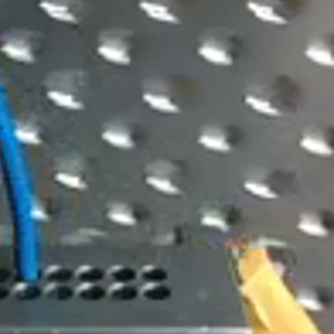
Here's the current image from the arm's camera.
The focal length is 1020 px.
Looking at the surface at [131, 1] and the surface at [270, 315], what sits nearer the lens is the surface at [270, 315].
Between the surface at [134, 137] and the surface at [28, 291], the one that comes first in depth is the surface at [28, 291].
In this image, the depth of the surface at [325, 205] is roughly 21.8 centimeters.
